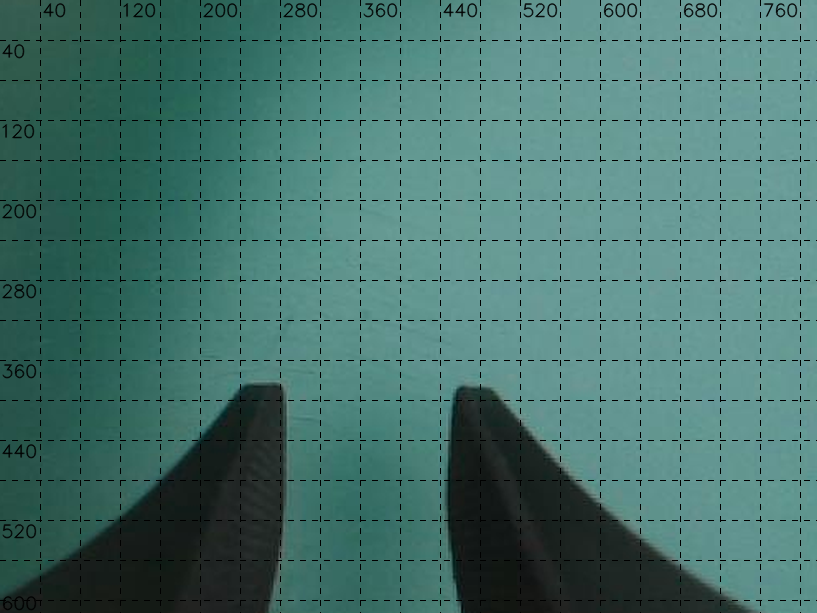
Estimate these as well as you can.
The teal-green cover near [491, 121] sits 300 millimetres from the gripper's fingertips.
